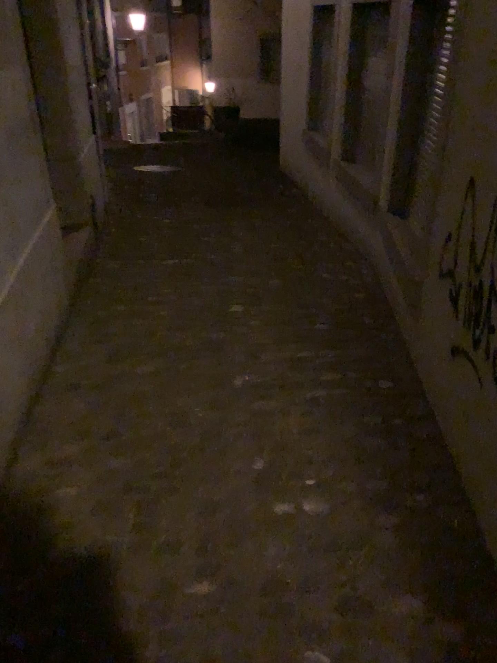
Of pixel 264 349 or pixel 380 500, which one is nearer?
pixel 380 500

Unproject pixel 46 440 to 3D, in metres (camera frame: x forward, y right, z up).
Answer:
(2.14, -0.78, -0.45)

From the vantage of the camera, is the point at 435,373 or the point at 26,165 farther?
the point at 26,165

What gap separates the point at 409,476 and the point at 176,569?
85 centimetres

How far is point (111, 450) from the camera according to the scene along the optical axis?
209 centimetres

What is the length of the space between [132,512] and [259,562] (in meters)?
0.45

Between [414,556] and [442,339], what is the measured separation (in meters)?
0.86

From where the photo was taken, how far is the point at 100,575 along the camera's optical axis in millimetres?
1563

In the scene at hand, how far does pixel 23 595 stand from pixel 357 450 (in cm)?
120

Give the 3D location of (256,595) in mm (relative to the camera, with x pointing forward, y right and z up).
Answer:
(1513, 24, -746)

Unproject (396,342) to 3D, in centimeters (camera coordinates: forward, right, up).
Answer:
(284, 77, -9)

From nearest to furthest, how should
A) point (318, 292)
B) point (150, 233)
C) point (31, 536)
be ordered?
point (31, 536) < point (318, 292) < point (150, 233)

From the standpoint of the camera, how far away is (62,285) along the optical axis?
10.1 ft

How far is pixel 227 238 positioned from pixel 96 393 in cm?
255

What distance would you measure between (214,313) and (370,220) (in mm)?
1465

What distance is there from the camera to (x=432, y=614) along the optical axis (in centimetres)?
144

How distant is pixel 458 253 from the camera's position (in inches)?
83.4

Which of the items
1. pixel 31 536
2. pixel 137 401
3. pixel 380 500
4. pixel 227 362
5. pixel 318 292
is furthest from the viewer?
pixel 318 292

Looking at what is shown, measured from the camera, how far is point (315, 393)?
7.99 ft

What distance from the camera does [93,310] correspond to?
10.8ft

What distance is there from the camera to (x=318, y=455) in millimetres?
2043

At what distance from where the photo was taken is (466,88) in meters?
1.98
